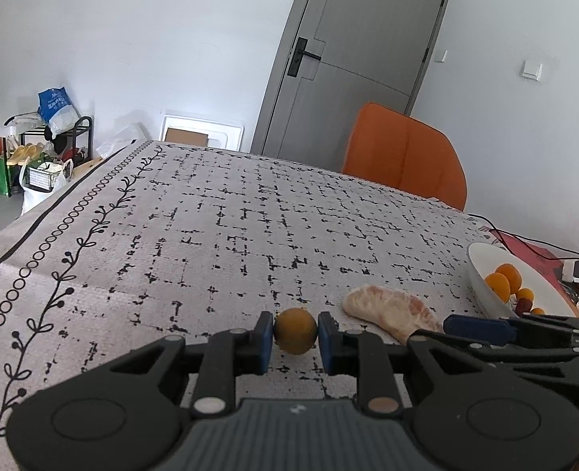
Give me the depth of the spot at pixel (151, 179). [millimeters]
314 mm
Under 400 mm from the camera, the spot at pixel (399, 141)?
no
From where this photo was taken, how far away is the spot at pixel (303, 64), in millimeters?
1438 mm
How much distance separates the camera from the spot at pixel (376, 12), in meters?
1.295 m
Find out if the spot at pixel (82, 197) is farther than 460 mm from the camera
no
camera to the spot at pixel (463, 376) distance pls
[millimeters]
61 mm
